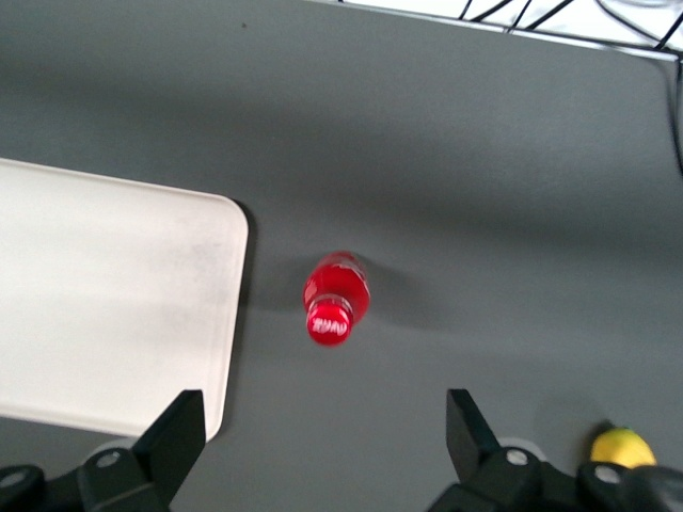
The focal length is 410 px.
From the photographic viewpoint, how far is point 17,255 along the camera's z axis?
411 mm

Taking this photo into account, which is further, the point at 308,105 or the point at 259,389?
the point at 259,389

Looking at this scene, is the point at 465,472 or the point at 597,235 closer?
the point at 465,472

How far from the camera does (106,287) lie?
41.6 centimetres

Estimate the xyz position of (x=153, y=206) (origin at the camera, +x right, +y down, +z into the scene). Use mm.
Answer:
(-193, -50, 408)

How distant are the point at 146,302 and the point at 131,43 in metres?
0.255

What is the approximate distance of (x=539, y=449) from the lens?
0.438 m

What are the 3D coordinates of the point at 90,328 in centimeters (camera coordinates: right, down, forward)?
(-26.4, 7.4, 42.0)

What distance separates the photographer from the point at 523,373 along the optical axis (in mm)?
429

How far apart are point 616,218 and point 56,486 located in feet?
1.565

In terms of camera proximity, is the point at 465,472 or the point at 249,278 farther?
the point at 249,278

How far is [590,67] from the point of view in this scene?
0.400 metres

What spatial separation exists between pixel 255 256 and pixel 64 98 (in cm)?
24.1

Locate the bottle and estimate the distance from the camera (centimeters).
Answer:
[336,298], 24.8 centimeters

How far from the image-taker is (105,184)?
40.5cm

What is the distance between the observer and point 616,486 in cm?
8.4

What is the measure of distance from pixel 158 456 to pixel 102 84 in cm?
40.9

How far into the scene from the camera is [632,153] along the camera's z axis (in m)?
0.408

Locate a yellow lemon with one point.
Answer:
(621, 448)
